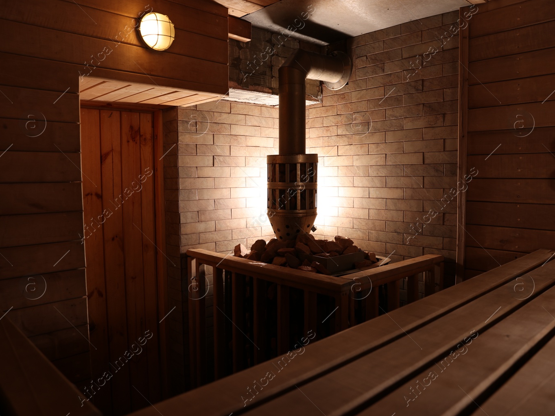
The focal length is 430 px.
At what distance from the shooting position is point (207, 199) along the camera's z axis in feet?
11.2

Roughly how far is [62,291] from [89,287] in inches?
37.4

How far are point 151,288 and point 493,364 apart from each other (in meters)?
2.88

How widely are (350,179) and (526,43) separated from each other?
163 centimetres

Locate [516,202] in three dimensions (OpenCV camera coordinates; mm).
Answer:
(1521, -37, 2763)

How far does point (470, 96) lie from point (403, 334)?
223 cm

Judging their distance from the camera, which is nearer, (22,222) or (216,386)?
(216,386)

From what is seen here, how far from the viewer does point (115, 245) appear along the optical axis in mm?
3230

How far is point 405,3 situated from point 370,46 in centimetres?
62

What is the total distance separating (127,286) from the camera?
332 centimetres

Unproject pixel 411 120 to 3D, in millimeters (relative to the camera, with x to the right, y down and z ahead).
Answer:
(1039, -676, 3341)

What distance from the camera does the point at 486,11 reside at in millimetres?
2837

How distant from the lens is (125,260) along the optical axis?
3.30m

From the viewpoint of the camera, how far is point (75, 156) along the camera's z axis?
2.19 meters

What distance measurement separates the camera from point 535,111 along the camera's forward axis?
2.64m

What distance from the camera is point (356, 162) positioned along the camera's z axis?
3733mm

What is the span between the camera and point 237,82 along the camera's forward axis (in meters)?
3.37

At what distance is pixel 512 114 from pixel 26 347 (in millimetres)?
2849

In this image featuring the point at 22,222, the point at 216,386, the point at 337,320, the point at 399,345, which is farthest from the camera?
the point at 337,320

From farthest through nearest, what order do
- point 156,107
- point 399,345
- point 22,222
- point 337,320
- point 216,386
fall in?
point 156,107
point 337,320
point 22,222
point 399,345
point 216,386

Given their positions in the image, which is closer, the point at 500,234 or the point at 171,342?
the point at 500,234

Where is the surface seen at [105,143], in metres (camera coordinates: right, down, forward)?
(-1.25, -0.47, 3.13)

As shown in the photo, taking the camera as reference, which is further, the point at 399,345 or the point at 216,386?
the point at 399,345
